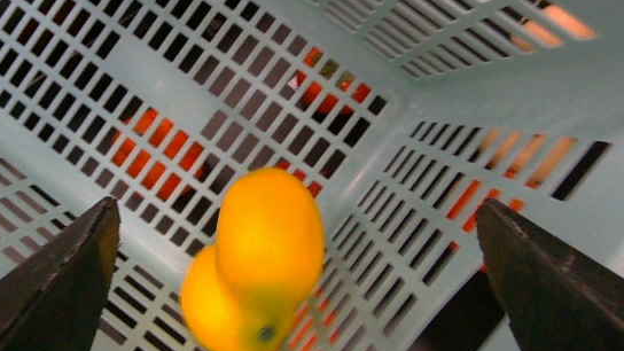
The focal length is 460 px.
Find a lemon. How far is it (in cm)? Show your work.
Pixel: (238, 332)
Endpoints: (184, 277), (273, 348)
Apparent size = √((273 − 184)² + (348 − 277)²) = 114 px
Physical size ≈ 6.5 cm
Distance from the camera = focal length × physical size ÷ apparent size = 460 × 6.5 ÷ 114 = 26.2 cm
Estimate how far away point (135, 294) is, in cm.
29.1
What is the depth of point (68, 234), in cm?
8.4
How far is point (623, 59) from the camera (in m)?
0.150
